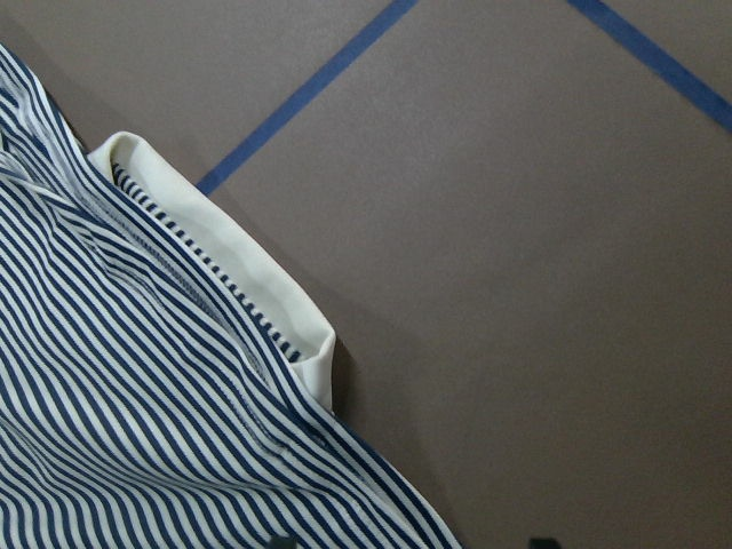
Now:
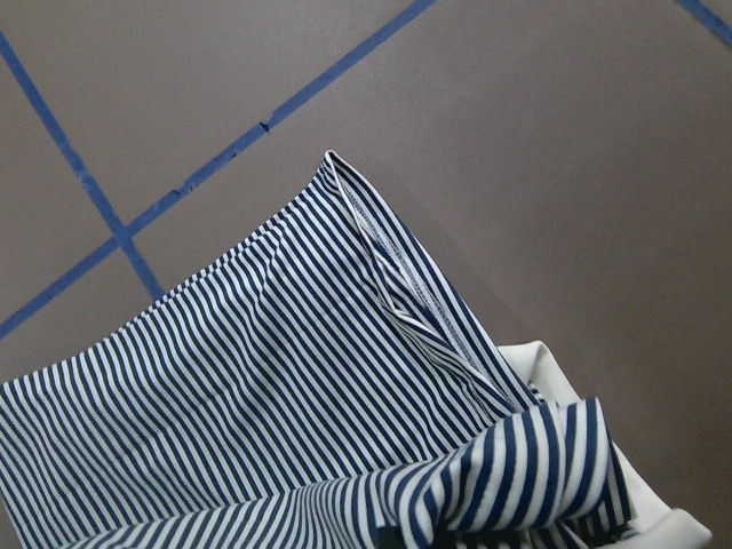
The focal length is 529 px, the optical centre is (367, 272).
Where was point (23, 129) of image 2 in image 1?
out of view
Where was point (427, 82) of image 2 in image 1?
[309, 209]
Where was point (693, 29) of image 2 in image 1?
[683, 112]
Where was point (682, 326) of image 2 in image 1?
out of view
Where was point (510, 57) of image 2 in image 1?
[420, 168]
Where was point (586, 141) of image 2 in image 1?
[530, 294]
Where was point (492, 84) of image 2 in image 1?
[396, 208]
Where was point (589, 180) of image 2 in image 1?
[537, 355]
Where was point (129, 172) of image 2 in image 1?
out of view
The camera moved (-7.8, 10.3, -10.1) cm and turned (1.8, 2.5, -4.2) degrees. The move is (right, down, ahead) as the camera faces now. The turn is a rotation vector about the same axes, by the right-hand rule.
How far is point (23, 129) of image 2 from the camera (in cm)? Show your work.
Match in image 1: out of view, so can't triangulate
Estimated depth ≈ 41.0 cm
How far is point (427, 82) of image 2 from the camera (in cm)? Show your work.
Match in image 1: (309, 209)
Lens distortion: small
Without the rotation = (309, 209) rotated by (-1.8, -2.5, 4.2) degrees = (290, 221)
Disparity in y = 221 − 82 = 139 px
Pixels from centre = 221 − 272 = -51 px
Depth = (focal length × move down − pixels from centre × move ahead) ÷ disparity = (529 × 10.3 − (-51) × (-10.1)) ÷ 139 = (5448.7 − 515.1) ÷ 139 = 4933.6 ÷ 139 = 35.5 cm
